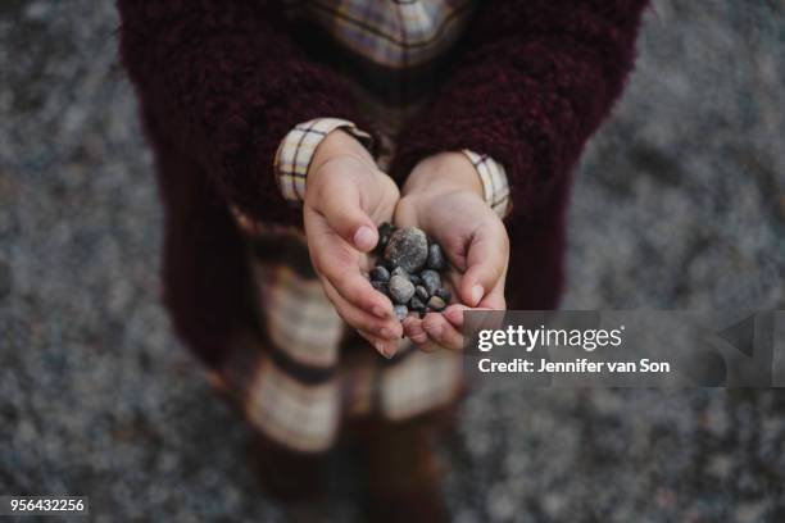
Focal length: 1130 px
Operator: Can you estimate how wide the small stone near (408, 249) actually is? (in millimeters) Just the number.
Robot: 23
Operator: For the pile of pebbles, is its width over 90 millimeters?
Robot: no
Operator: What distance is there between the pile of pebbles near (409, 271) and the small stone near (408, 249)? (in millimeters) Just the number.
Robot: 12
